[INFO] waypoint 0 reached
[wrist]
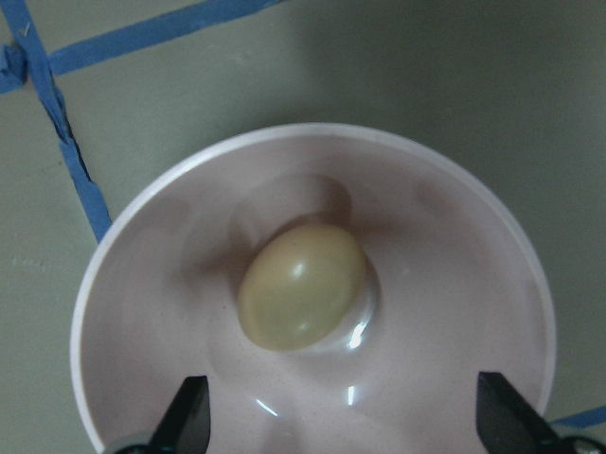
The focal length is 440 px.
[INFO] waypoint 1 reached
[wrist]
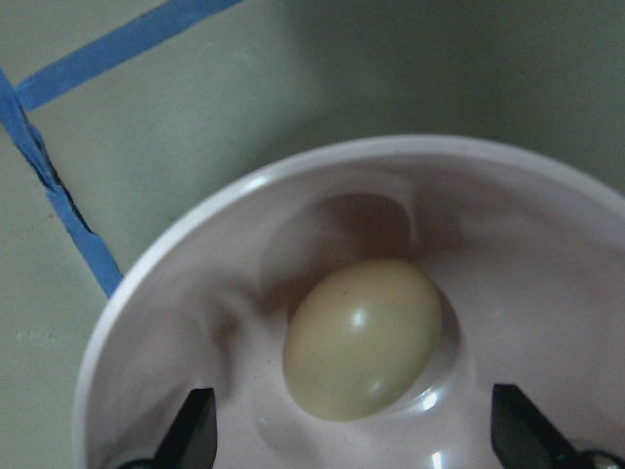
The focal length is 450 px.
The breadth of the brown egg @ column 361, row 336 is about 0.06 m.
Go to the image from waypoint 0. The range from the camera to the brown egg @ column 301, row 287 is 0.16 m.
